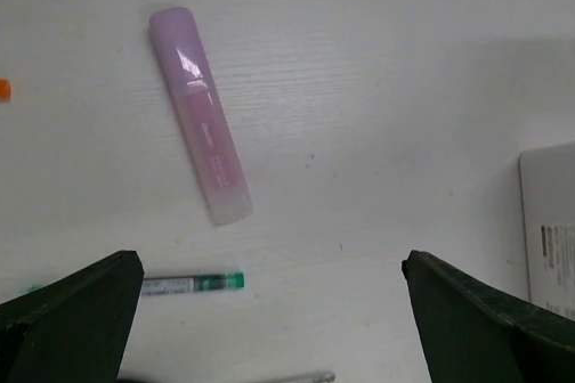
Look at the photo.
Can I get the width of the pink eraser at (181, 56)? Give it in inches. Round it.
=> 1
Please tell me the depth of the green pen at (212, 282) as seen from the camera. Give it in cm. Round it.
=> 25
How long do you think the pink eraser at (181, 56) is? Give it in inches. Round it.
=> 5
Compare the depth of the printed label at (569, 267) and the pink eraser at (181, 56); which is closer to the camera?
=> pink eraser
